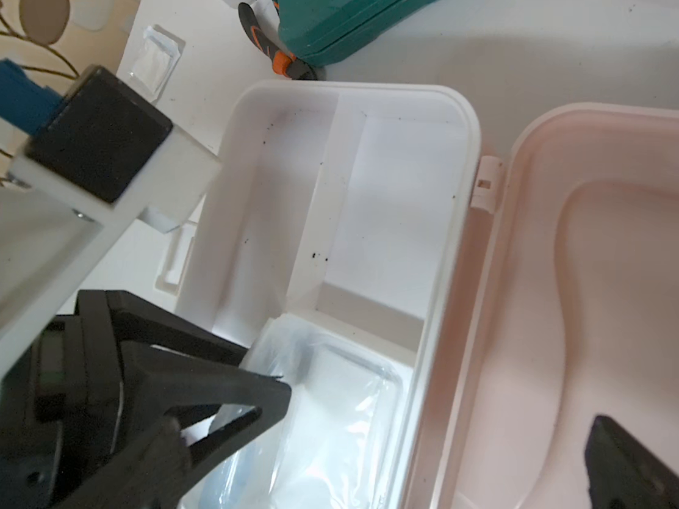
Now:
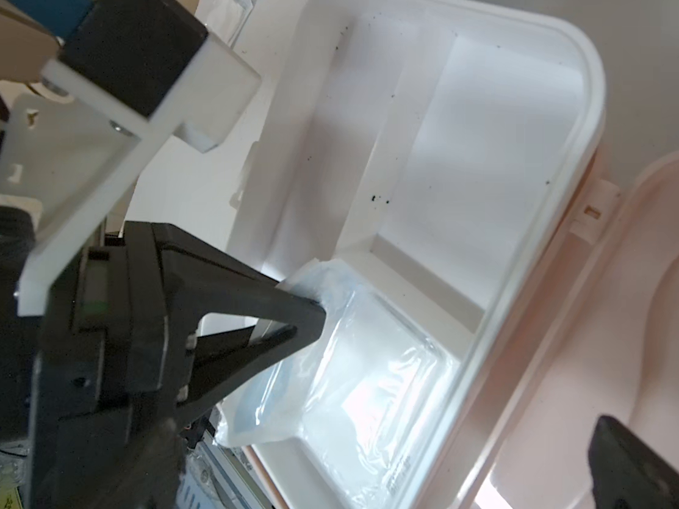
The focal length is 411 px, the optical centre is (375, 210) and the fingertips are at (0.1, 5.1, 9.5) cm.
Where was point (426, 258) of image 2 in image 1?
[368, 290]
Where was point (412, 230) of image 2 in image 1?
[352, 272]
